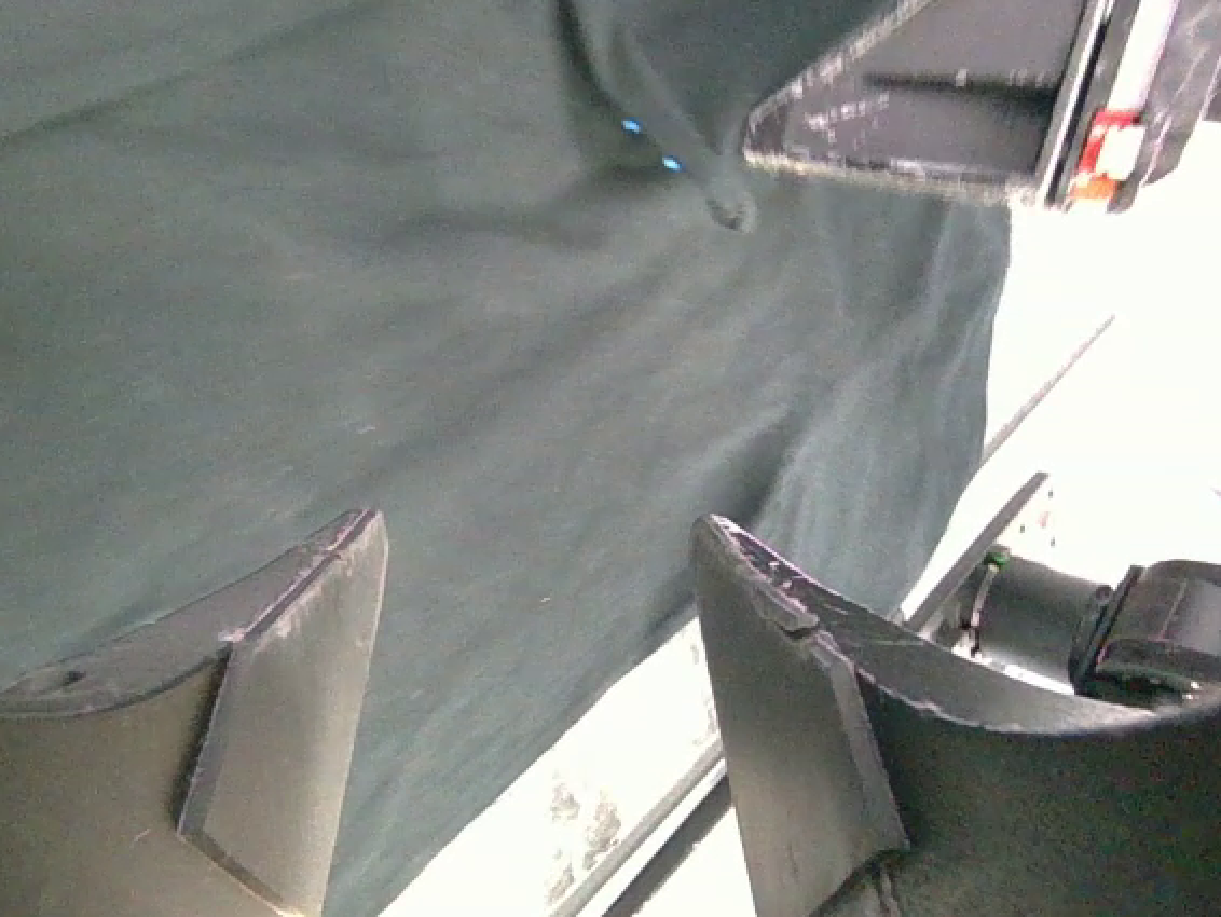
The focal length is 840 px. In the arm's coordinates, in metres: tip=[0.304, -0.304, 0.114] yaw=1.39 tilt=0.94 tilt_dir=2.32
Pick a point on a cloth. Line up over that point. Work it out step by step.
Cloth: at (264, 223)
Spot straight below the gripper: (303, 452)
Offset right in the image ≈ -0.009 m
Offset up in the image ≈ 0.059 m
Image right, in the arm's axes = (cos(yaw), sin(yaw)) = (cos(1.39), sin(1.39)) = (0.180, 0.984)
Image up, in the arm's axes = (-sin(yaw), cos(yaw)) = (-0.984, 0.180)
Move = offset right × image right + offset up × image up = -0.009 × (0.180, 0.984) + 0.059 × (-0.984, 0.180) = (-0.060, 0.002) m
Goal = tip + move = (0.304, -0.304) + (-0.060, 0.002) = (0.244, -0.302) m
Distance to move = √((-0.060)² + 0.002²) = 0.060 m
Lined up before moving (within 0.02 m)? 0.060 ≥ 0.02, so no
